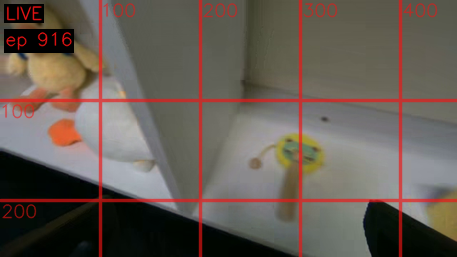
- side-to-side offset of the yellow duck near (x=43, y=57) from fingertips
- 23.9 centimeters to the left
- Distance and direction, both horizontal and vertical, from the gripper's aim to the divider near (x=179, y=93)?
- 2.9 centimeters to the left, 3.1 centimeters up
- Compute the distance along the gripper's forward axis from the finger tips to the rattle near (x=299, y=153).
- about 14.4 centimeters
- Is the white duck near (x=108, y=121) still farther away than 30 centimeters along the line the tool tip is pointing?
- nope
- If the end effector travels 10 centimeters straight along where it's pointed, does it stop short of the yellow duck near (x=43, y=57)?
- yep
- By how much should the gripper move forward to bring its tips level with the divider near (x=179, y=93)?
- about 6.1 centimeters
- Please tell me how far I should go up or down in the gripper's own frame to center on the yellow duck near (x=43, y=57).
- 1.9 centimeters up
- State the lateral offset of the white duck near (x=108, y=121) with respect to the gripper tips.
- 11.1 centimeters to the left
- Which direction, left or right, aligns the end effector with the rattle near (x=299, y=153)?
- right
